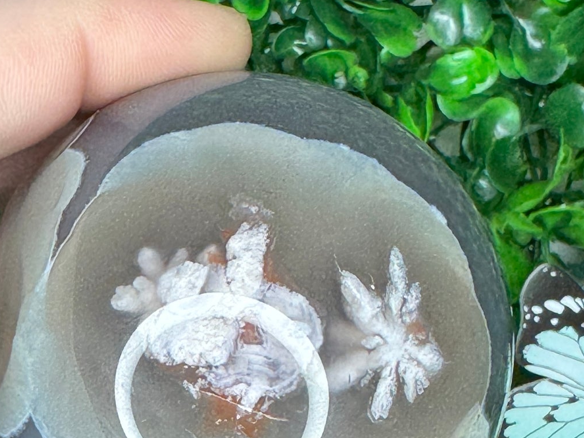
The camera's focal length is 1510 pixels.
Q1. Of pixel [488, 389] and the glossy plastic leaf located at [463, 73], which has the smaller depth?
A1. Pixel [488, 389]

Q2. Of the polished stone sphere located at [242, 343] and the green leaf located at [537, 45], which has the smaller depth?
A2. The polished stone sphere

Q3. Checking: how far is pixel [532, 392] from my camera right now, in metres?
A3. 0.245 m

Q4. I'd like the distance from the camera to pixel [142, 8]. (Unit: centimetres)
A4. 25.0 cm

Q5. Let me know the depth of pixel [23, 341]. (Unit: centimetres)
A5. 21.3 cm

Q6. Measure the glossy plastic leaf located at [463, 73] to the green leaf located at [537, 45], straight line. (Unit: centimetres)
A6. 1.3 cm

